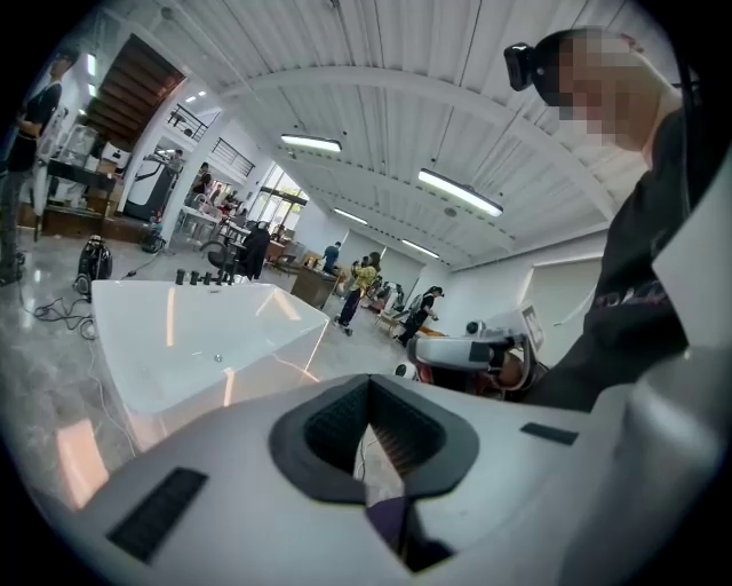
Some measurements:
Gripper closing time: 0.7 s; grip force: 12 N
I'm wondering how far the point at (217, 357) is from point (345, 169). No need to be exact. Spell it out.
eleven feet
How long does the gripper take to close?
The gripper takes 0.7 s to close.
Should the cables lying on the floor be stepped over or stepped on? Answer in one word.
Over
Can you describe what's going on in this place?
This is a bright, open indoor space with a ribbed white ceiling, long light fixtures and a shiny grey floor. Several people are standing or working around tables and equipment in the background. A person in dark clothes with a device strapped to their head is close by on the right.
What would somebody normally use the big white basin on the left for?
Taking a bath
